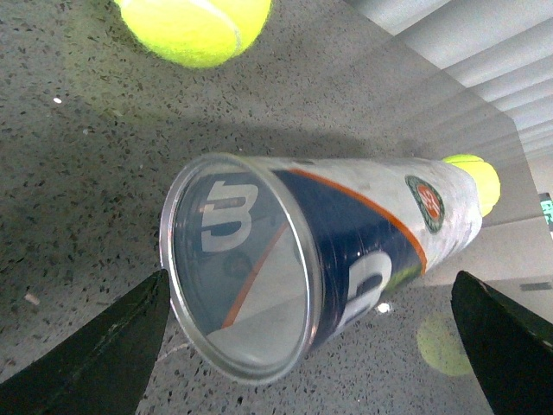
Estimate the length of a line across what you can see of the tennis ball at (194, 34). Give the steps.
Real size ≈ 5.3 cm
Edge pixels: (135, 34), (258, 34)
Size in pixels = 258 − 135 = 123 px
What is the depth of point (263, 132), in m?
0.211
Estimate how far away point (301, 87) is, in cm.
25.3
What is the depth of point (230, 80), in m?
0.201
